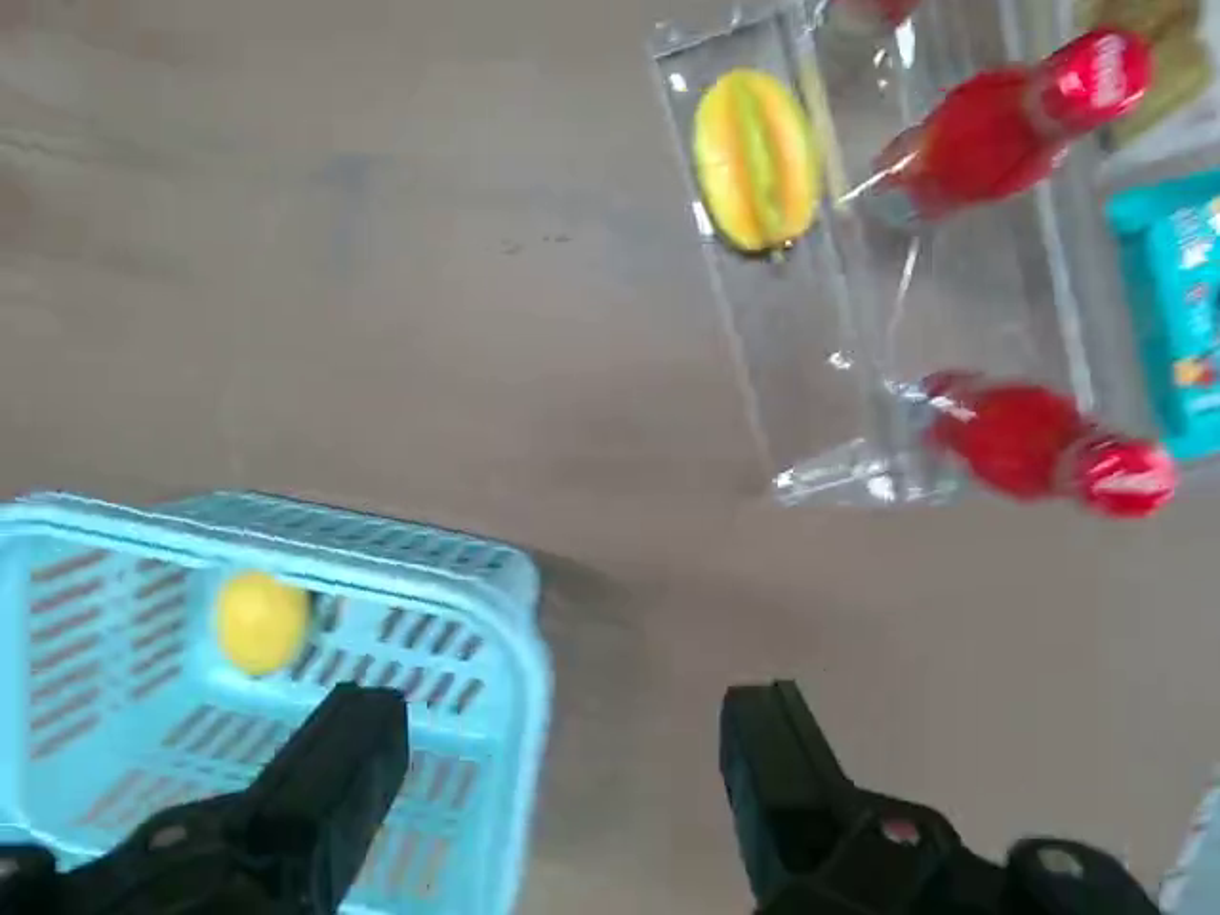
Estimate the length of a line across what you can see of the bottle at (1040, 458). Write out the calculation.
True size ≈ 4.6 cm
Edges: (1022, 500), (1067, 397)
Apparent size = sqrt((1067 - 1022)^2 + (500 - 397)^2) = 112 px
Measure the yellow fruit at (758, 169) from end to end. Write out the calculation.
True size ≈ 10.5 cm
Edges: (729, 71), (781, 244)
Apparent size = sqrt((781 - 729)^2 + (244 - 71)^2) = 181 px
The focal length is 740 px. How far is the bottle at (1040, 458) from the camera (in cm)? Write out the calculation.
Depth = focal length * true size / apparent size = 740 * 4.6 / 112 = 30.4 cm
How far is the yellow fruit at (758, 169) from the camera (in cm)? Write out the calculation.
Depth = focal length * true size / apparent size = 740 * 10.5 / 181 = 42.9 cm
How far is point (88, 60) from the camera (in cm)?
50.4
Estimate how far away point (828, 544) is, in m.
0.53
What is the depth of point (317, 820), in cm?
9.5
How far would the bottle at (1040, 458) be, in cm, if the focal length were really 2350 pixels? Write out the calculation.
Depth = focal length * true size / apparent size = 2350 * 4.6 / 112 = 96.5 cm
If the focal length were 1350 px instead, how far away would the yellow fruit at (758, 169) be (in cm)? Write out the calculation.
Depth = focal length * true size / apparent size = 1350 * 10.5 / 181 = 78.3 cm
